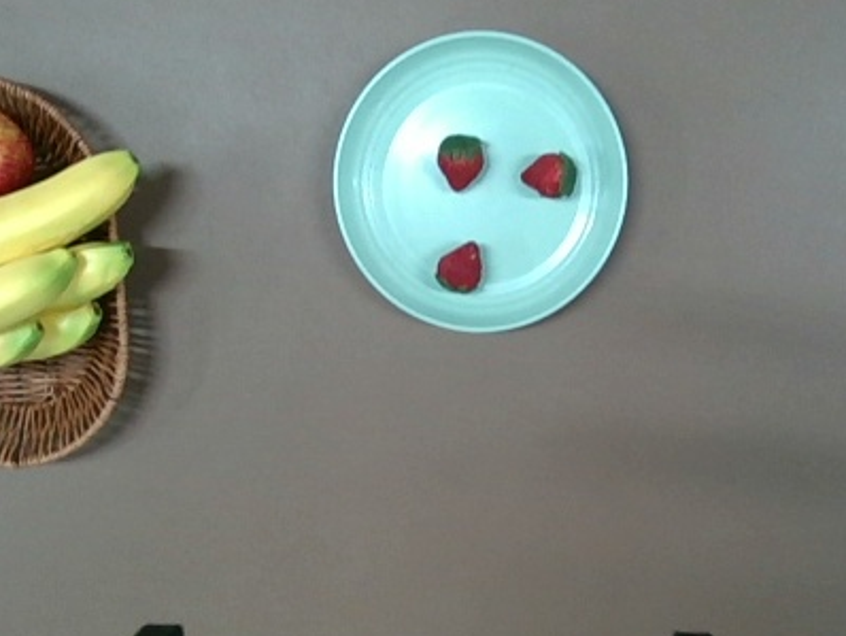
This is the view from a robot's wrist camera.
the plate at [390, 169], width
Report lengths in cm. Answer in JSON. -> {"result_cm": 20.0}
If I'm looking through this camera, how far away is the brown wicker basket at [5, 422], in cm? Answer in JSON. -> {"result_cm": 61.8}
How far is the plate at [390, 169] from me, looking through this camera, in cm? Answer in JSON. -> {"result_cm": 57.3}
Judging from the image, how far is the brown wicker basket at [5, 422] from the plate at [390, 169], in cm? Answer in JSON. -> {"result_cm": 34.9}
